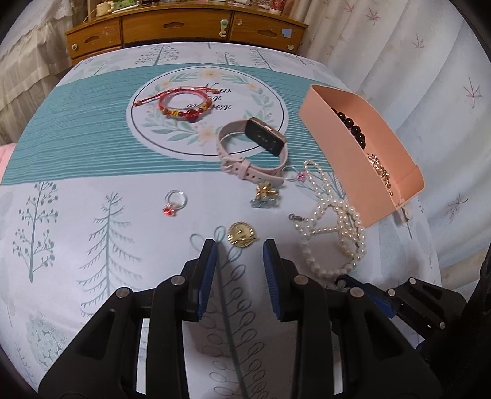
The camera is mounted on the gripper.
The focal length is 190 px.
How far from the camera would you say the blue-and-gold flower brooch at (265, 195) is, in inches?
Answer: In camera coordinates, the blue-and-gold flower brooch at (265, 195) has a depth of 5.7 in.
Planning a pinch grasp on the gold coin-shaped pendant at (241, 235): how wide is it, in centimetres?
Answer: The gold coin-shaped pendant at (241, 235) has a width of 2.1 cm.
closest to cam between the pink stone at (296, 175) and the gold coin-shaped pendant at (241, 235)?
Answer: Of the pink stone at (296, 175) and the gold coin-shaped pendant at (241, 235), the camera is closer to the gold coin-shaped pendant.
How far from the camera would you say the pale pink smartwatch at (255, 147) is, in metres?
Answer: The pale pink smartwatch at (255, 147) has a depth from the camera of 0.186 m.
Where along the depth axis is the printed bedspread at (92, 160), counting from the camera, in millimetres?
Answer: The printed bedspread at (92, 160) appears at a camera distance of 144 mm.
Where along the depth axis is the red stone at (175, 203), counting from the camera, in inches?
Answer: The distance from the camera to the red stone at (175, 203) is 5.6 in.
